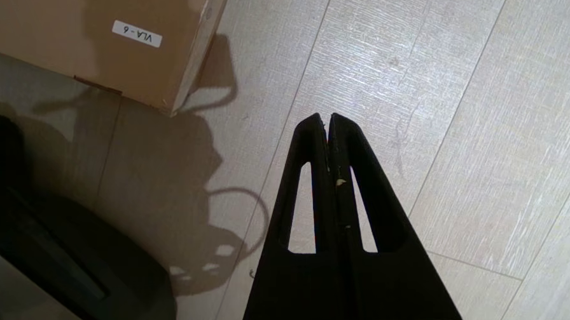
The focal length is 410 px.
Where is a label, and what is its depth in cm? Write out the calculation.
Pixel: (137, 33)
Endpoints: (112, 25), (161, 42)
Span in pixels = √((161 − 112)² + (42 − 25)²) = 52 px
Real span ≈ 4.1 cm
Depth = focal length × real span ÷ span in pixels = 410 × 4.1 ÷ 52 = 32.3 cm
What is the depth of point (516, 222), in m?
0.545
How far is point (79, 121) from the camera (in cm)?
49.6
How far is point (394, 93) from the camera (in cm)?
49.4
